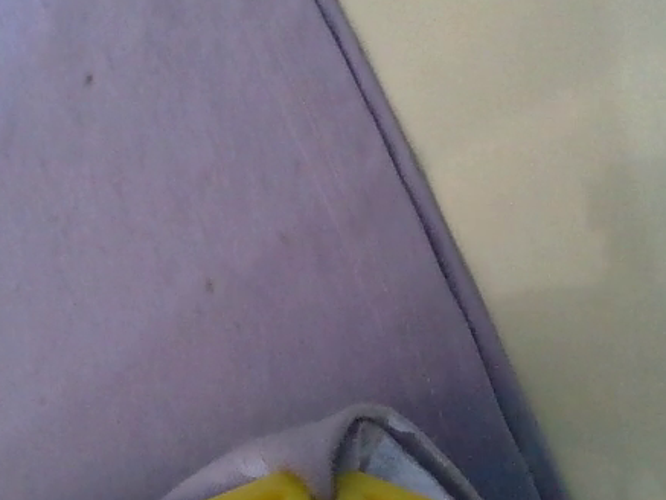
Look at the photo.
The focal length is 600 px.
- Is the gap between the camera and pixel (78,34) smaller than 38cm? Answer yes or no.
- Yes
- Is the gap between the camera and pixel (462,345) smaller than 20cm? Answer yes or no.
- Yes
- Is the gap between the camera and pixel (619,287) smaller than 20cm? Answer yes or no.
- Yes
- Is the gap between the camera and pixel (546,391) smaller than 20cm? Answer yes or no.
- Yes
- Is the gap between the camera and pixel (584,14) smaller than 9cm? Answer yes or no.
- No
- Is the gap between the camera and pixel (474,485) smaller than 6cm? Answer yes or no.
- No
